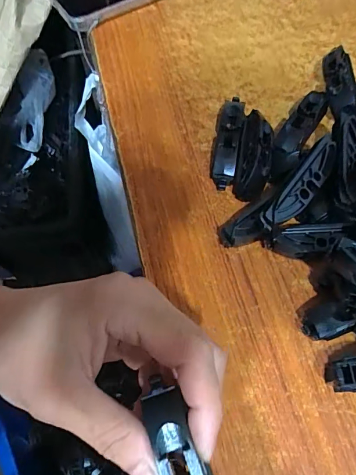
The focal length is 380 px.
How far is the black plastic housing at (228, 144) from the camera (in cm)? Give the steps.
Edges: (235, 97), (218, 190)
Actual size ≈ 7.0 cm
Size in pixels = sqrt((235 - 218)^2 + (190 - 97)^2) = 95 px
Depth = focal length * actual size / size in pixels = 380 * 7.0 / 95 = 28.0 cm
